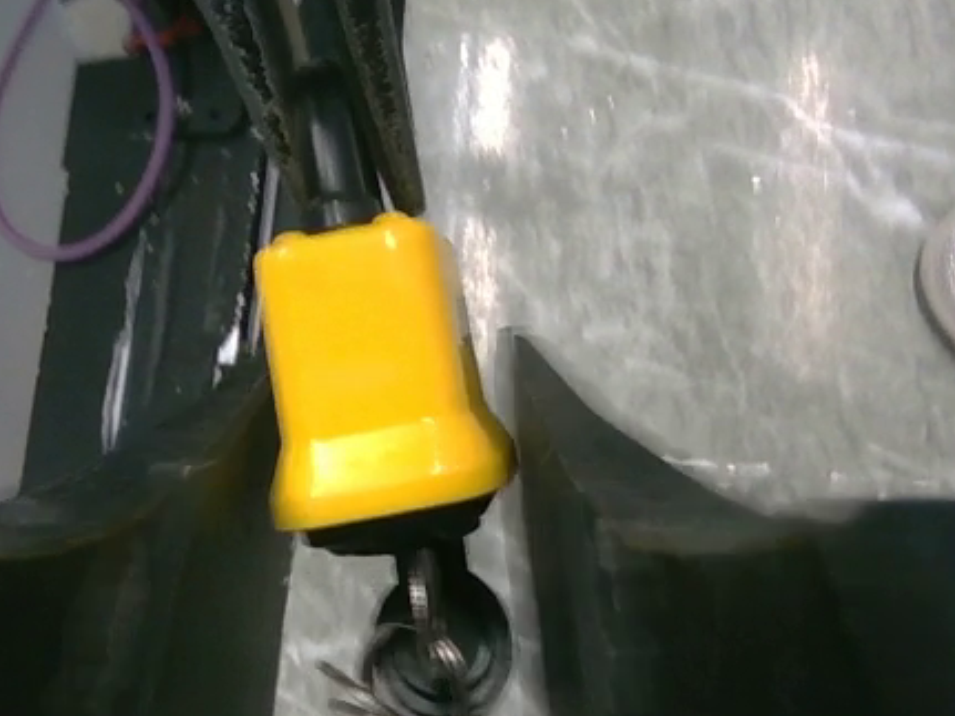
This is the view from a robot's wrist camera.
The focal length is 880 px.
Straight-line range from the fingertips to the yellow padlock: 0.05 m.
